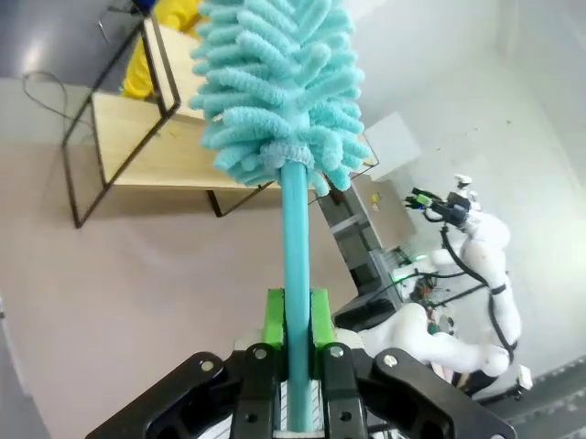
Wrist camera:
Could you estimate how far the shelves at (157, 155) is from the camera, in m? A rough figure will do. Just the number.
0.6

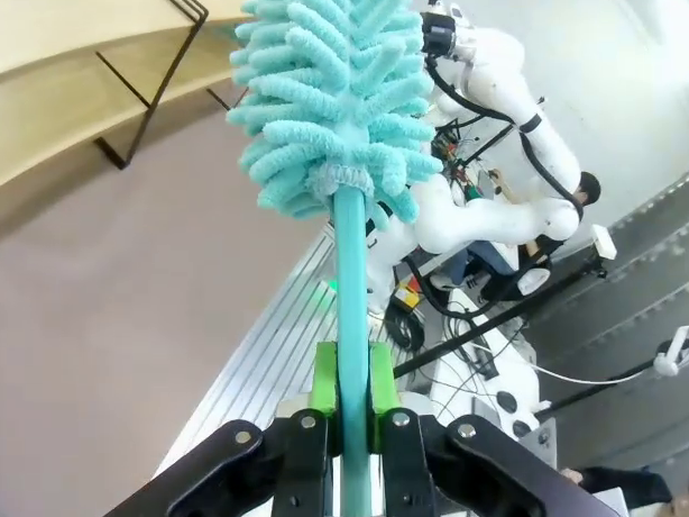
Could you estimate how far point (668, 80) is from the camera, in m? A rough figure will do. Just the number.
2.6

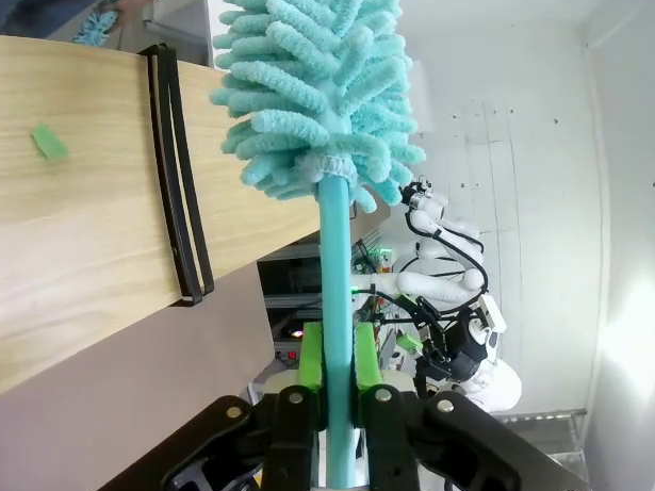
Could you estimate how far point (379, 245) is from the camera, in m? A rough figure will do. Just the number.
3.0

